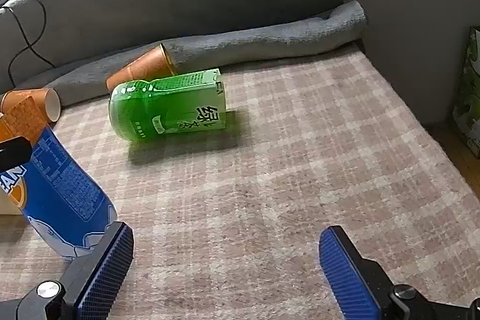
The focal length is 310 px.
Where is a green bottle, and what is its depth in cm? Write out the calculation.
Position in the image: (186, 102)
Edge pixels: (163, 78), (171, 133)
Size in pixels = sqrt((171 - 163)^2 + (133 - 78)^2) = 56 px
Real size ≈ 5.8 cm
Depth = focal length * real size / size in pixels = 310 * 5.8 / 56 = 32.1 cm
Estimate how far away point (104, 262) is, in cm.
8.8
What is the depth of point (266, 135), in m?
0.31
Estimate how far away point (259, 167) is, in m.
0.28
